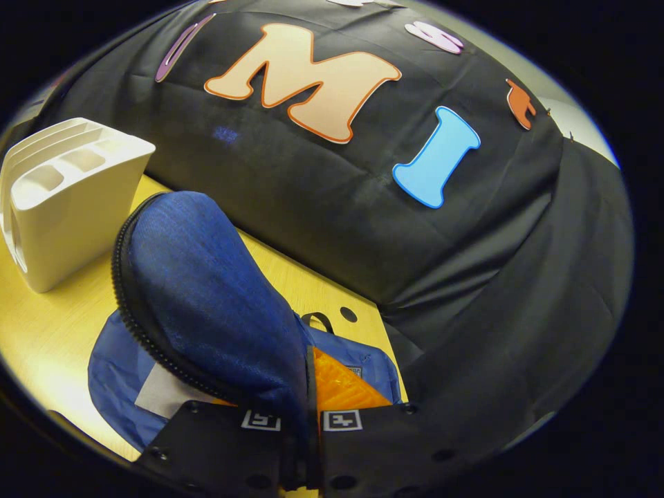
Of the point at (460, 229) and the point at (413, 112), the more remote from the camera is the point at (460, 229).
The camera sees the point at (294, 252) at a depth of 21.0 in.
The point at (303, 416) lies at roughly 2.6 in from the camera.
